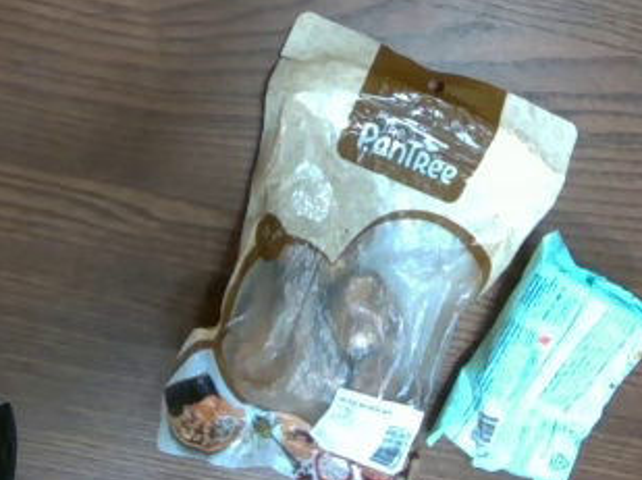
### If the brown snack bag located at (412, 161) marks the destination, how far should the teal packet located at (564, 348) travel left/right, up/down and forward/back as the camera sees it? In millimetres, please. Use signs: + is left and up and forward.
77, 94, -1

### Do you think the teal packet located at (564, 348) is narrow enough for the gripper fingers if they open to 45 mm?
No

